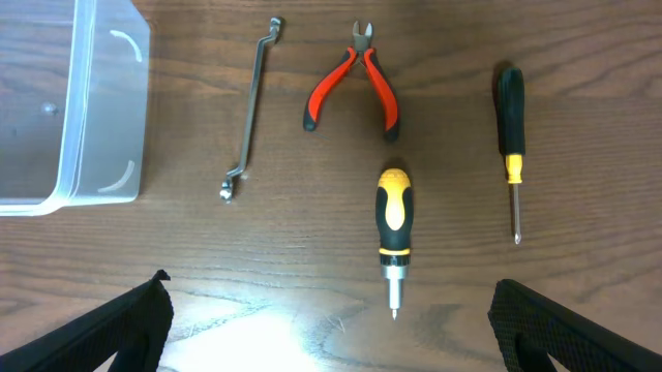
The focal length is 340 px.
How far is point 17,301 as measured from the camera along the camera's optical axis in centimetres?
27.6

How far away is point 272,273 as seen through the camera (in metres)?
0.28

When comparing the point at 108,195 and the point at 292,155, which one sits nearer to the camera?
the point at 108,195

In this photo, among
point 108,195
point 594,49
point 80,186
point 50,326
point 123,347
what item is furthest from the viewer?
point 594,49

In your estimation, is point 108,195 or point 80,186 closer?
point 80,186

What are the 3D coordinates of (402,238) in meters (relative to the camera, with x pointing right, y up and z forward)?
(0.057, -0.041, 0.257)

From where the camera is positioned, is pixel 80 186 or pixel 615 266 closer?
pixel 80 186

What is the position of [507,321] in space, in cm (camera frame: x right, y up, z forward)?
(4.7, -3.6, 8.7)

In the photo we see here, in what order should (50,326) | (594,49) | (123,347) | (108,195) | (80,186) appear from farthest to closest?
(594,49)
(50,326)
(108,195)
(80,186)
(123,347)

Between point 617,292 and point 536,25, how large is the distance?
0.24 metres

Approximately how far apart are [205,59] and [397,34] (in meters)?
0.17

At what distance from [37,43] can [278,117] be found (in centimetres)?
22.6

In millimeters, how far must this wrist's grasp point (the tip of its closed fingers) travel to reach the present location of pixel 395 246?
170

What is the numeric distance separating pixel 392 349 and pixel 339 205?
0.13 metres

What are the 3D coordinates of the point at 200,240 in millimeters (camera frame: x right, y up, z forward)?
(-108, -47, 282)

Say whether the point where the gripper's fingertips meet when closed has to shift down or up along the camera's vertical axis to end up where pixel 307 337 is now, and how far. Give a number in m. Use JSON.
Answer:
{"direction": "down", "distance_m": 0.091}

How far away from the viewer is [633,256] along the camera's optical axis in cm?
28.2

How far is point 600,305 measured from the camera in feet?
0.91

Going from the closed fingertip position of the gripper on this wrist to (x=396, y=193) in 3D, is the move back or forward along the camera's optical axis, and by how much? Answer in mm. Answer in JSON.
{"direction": "forward", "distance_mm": 162}

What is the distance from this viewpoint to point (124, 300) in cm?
7.7

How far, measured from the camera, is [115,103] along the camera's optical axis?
23.8 centimetres

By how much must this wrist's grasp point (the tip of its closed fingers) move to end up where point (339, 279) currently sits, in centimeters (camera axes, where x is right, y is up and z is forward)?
(1.0, -4.4, 18.5)

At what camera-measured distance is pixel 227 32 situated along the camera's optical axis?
301 mm

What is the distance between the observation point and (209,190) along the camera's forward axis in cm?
28.7

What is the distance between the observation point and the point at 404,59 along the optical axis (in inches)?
11.77

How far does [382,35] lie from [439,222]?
173 mm

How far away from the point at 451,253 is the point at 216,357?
0.21 metres
